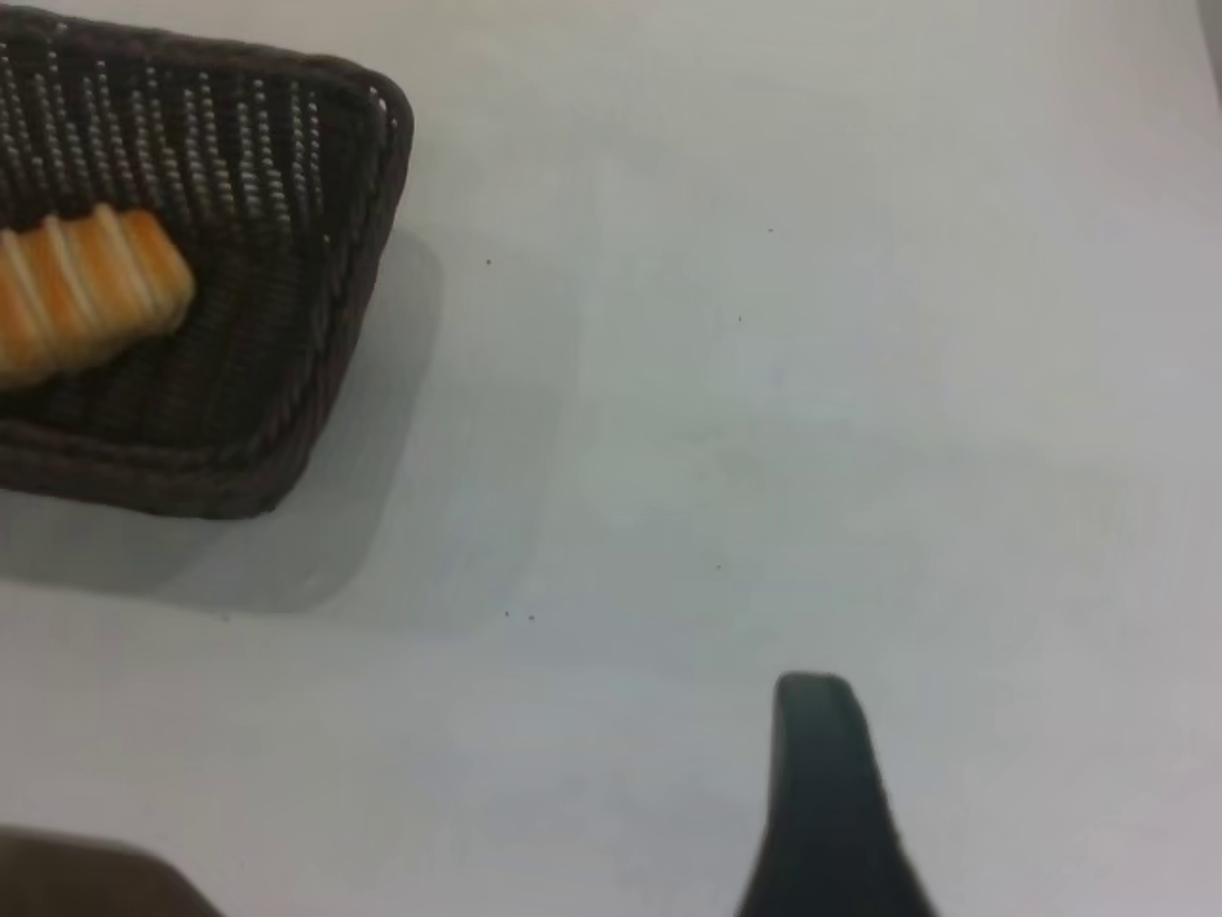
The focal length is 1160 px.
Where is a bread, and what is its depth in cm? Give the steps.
Location: (86, 285)
Opposite edges: (62, 219), (106, 361)
Size in the image = √((106 − 62)² + (361 − 219)²) = 149 px
Actual size ≈ 5.9 cm
Distance from the camera = focal length × actual size ÷ size in the image = 1160 × 5.9 ÷ 149 = 45.9 cm
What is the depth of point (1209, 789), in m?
0.44
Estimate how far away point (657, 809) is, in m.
0.42
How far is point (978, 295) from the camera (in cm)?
55.2
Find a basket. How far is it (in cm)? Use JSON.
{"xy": [287, 383], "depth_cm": 38.8}
